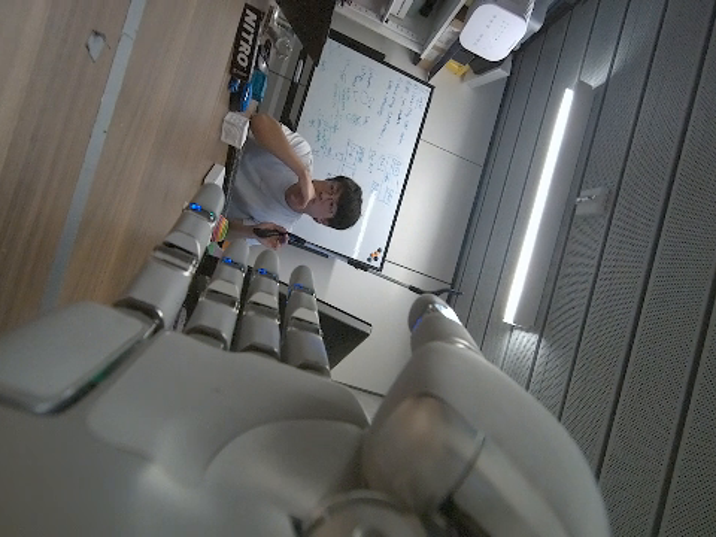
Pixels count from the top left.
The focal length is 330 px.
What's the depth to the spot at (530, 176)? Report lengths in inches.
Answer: 82.9 in
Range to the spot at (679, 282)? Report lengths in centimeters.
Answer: 126.6 cm
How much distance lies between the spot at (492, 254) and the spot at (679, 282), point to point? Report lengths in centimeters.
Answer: 100.3 cm
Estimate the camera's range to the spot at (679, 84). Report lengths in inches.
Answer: 57.7 in
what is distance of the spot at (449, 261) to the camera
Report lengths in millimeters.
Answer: 2533 mm
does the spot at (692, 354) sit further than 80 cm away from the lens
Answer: yes
